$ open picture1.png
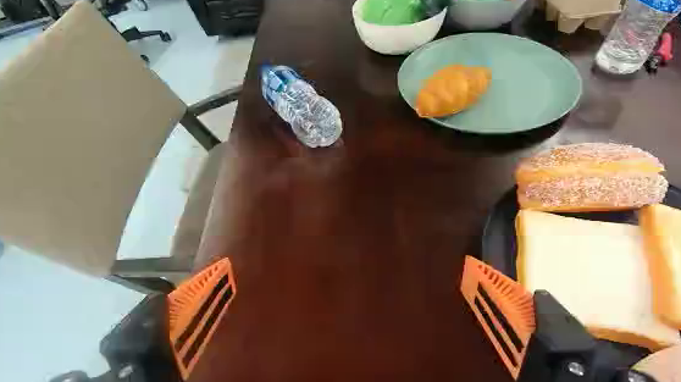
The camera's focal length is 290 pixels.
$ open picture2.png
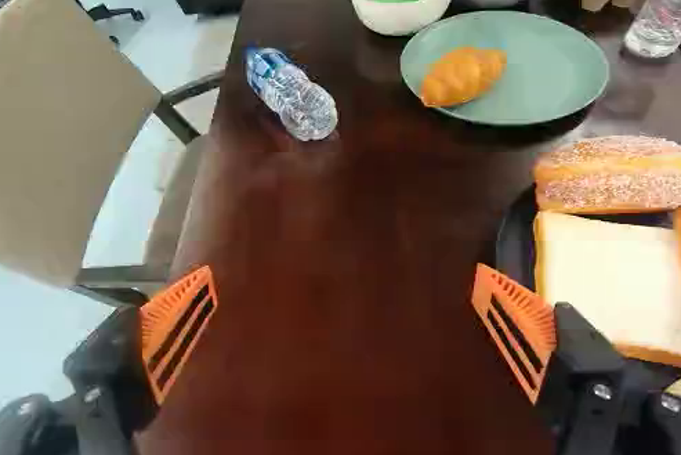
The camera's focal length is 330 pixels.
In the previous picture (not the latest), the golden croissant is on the right.
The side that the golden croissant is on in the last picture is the right.
